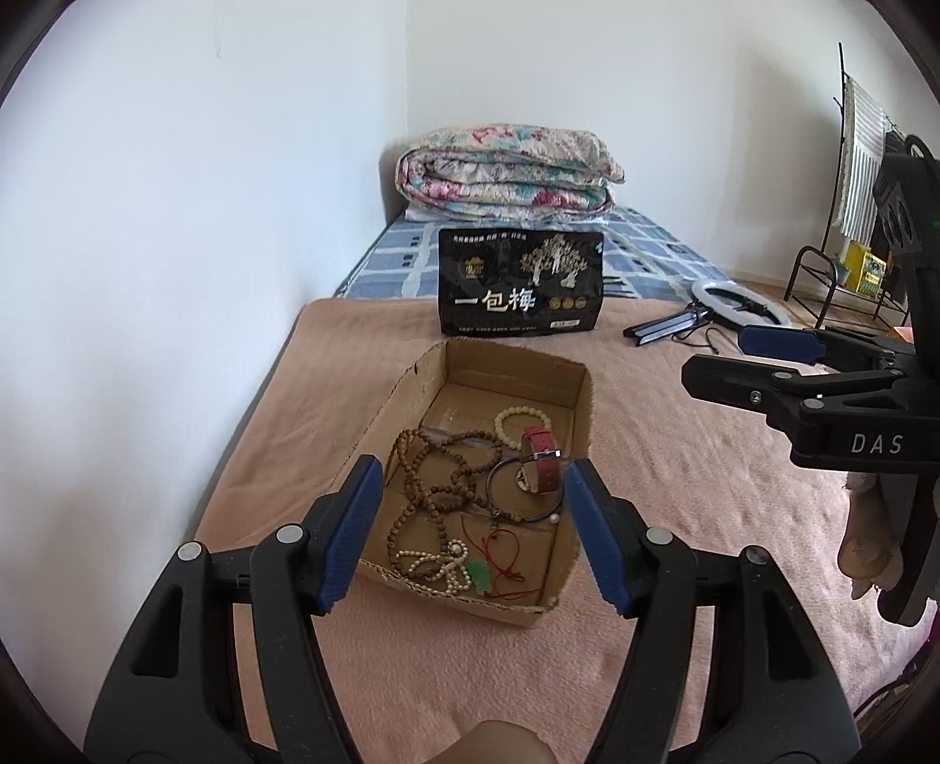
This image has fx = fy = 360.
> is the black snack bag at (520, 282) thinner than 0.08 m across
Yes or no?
no
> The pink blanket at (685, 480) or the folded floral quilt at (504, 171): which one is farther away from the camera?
the folded floral quilt
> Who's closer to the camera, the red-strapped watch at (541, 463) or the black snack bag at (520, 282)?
the red-strapped watch
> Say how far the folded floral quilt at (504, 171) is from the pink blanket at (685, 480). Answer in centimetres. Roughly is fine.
102 cm
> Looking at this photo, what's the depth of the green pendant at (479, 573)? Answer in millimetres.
241 mm
